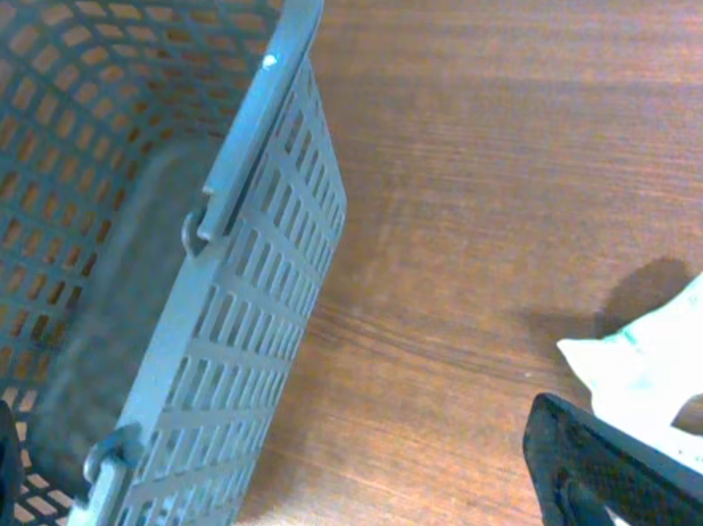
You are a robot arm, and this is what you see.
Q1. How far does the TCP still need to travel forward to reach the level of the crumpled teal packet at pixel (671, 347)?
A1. 21.6 cm from the fingertips.

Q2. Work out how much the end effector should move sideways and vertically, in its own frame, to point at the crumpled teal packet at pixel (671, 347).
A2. Move 27.4 cm right and 14.7 cm down.

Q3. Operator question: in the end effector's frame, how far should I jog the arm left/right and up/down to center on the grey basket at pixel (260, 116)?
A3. Move the gripper 0.6 cm left and 2.6 cm up.

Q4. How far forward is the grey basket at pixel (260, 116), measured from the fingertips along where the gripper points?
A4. 14.4 cm or so.

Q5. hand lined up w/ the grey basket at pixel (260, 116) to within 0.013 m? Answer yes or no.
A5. no

